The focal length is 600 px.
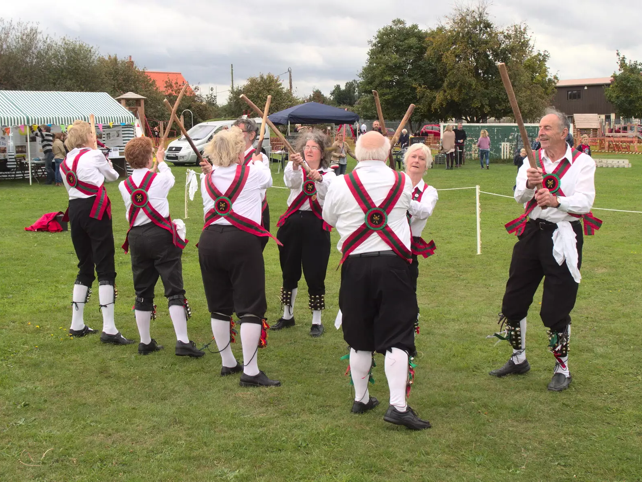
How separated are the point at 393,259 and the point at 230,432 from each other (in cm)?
150

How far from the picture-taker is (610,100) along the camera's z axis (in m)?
43.7

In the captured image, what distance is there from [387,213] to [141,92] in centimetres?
4108

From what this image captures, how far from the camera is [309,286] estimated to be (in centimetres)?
579

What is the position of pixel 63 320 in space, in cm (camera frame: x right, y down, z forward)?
(-259, 80, 607)

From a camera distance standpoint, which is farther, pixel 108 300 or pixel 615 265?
pixel 615 265

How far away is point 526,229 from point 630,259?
489 centimetres

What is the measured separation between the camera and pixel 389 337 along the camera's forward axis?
3.76 m

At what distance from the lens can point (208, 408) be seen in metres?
4.12

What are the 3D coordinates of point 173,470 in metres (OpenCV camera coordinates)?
(-0.82, 1.27, 3.35)

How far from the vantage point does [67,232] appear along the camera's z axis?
1087 centimetres

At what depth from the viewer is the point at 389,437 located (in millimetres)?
3708

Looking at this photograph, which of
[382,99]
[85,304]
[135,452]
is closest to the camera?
[135,452]

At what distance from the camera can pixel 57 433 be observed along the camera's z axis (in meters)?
3.76

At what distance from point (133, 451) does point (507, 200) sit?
1262 cm

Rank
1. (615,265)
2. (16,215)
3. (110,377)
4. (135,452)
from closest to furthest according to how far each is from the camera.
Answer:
(135,452)
(110,377)
(615,265)
(16,215)

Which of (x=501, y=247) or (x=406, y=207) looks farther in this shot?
(x=501, y=247)

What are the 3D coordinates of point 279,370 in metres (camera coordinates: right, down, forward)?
(-0.34, 1.05, 4.89)

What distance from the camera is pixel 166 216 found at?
5.05 meters

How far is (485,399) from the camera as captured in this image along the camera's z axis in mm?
4264

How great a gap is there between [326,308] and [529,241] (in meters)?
2.70

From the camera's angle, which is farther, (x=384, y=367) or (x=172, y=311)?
(x=172, y=311)

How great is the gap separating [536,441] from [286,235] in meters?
2.91
